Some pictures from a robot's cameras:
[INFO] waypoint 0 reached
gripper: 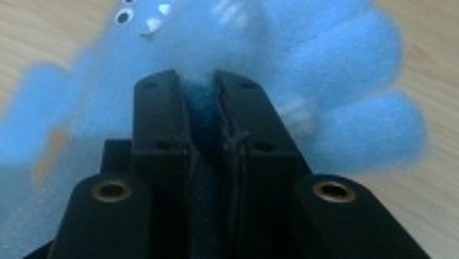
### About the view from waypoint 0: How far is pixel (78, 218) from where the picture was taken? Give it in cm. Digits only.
6.4

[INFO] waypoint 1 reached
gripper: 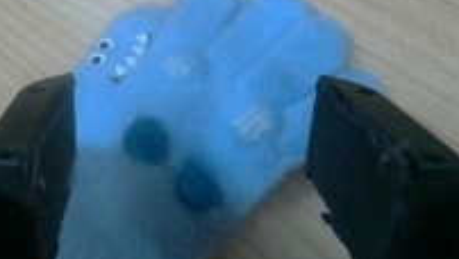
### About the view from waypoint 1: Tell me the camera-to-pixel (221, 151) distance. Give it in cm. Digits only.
15.1

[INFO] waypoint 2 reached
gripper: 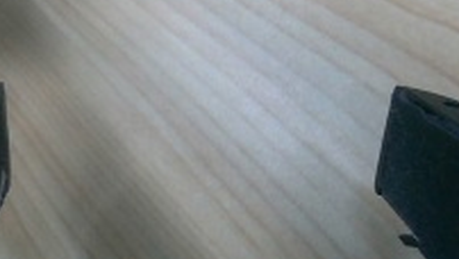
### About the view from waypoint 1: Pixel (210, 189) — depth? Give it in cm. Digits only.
14.6

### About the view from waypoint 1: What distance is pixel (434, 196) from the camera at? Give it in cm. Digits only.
7.6

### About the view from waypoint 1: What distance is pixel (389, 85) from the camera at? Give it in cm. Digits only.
17.5

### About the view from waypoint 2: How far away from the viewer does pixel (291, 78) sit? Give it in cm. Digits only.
13.4

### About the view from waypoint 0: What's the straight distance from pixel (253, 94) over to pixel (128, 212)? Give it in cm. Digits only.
4.0

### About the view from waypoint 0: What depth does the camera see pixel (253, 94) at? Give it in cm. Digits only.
9.7

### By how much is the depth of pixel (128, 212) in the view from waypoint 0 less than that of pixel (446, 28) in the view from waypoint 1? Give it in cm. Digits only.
11.7

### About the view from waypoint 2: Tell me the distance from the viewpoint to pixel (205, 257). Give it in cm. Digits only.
11.5

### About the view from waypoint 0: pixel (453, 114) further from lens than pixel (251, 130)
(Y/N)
Y

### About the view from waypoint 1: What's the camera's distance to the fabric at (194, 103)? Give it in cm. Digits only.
15.7

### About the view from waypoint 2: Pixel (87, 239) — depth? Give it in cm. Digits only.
11.8

